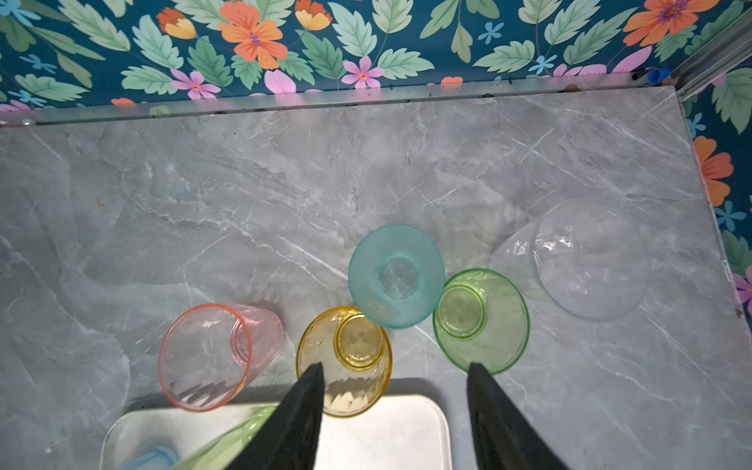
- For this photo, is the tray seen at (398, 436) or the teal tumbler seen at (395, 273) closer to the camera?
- the teal tumbler
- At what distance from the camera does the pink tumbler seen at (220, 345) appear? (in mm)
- 319 millimetres
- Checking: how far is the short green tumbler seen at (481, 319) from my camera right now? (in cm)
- 31 centimetres
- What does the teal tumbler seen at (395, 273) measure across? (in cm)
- 8 centimetres
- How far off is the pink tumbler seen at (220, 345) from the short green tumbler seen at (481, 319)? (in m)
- 0.32 metres
